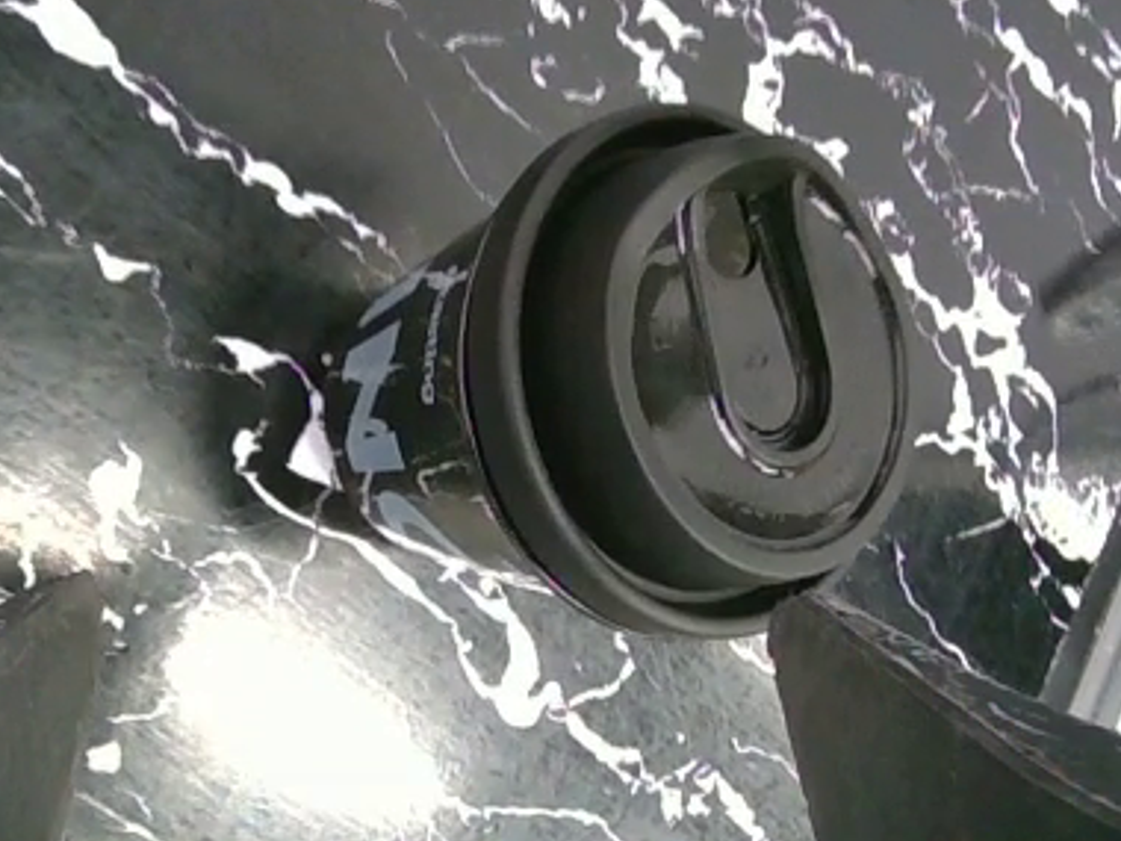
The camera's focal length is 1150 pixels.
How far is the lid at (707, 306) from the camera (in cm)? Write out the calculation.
Actual size ≈ 6.8 cm
Edge pixels: (677, 146), (762, 586)
Apparent size = √((762 - 677)² + (586 - 146)²) = 448 px
Depth = focal length × actual size / apparent size = 1150 × 6.8 / 448 = 17.5 cm
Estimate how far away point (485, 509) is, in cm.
18.2
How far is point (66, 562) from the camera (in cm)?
23.6
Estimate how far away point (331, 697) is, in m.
0.263
